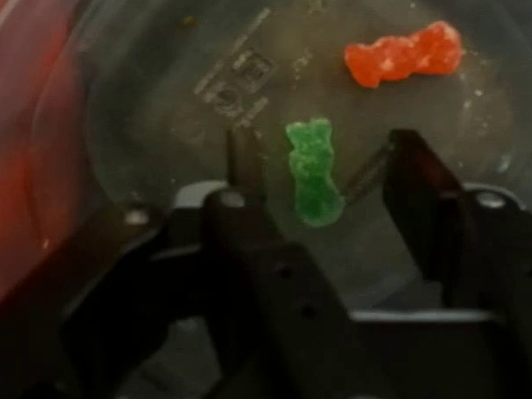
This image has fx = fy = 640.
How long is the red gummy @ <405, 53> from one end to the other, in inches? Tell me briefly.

1.2 inches end to end.

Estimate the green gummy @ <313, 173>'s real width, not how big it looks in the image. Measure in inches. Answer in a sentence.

That'd be about 0.5 inches.

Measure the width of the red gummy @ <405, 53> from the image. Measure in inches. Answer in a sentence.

It measures about 0.4 inches.

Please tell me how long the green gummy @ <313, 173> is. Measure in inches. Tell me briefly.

1.2 inches or so.

